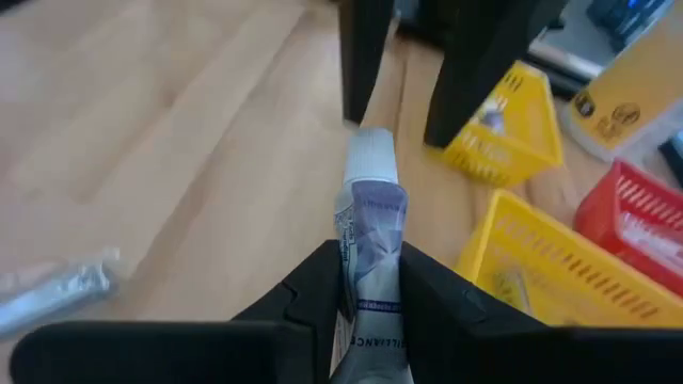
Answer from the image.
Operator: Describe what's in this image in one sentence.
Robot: Black gripper jaws hold a whitish printed tube with a white ribbed cap in front of a blurry light surface, with yellow and red baskets on the right and two more black finger-like parts at the top.
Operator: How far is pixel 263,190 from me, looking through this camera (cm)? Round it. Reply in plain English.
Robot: Roughly 25 centimetres from the viewpoint.
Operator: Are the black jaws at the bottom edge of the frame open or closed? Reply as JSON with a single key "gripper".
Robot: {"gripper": "closed"}
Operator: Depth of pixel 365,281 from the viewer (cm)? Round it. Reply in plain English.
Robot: Close to 9 centimetres.
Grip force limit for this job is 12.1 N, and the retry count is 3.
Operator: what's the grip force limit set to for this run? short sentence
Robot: The grip force limit is 12.1 N.
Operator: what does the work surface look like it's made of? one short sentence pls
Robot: The work surface looks like it's made of light wood.
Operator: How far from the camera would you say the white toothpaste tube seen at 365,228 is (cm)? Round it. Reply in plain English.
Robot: It's about 9 centimetres away.
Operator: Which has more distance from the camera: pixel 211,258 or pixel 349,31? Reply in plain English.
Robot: Farther: pixel 211,258
